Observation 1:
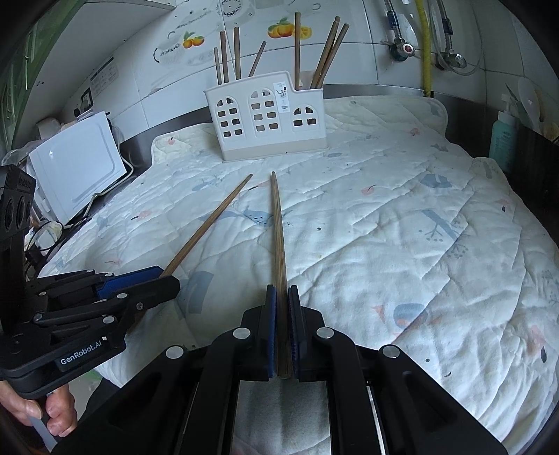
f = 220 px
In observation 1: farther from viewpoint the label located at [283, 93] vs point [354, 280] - the label located at [283, 93]
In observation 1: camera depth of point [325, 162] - 289 mm
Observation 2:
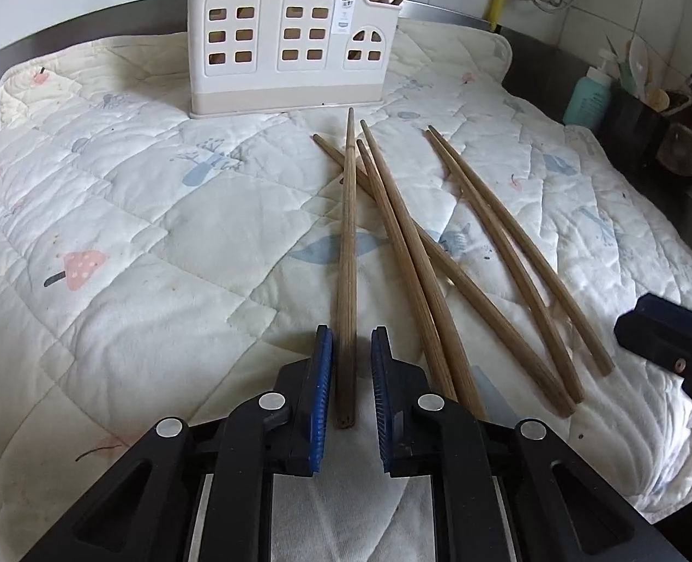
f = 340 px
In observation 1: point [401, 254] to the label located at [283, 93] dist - 286 mm
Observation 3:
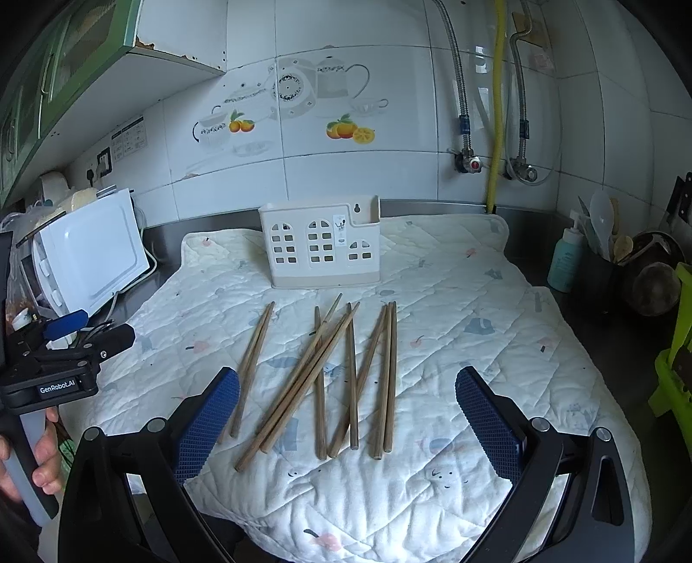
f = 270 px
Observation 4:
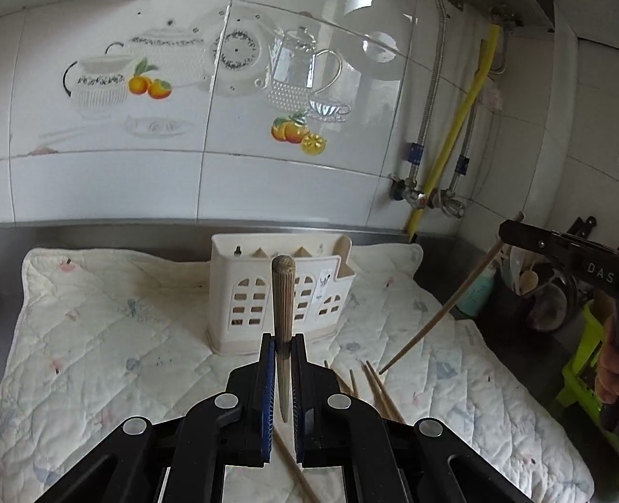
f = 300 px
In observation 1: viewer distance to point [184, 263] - 171 mm
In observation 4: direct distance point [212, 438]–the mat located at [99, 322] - 389 mm
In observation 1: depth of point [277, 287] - 132 mm
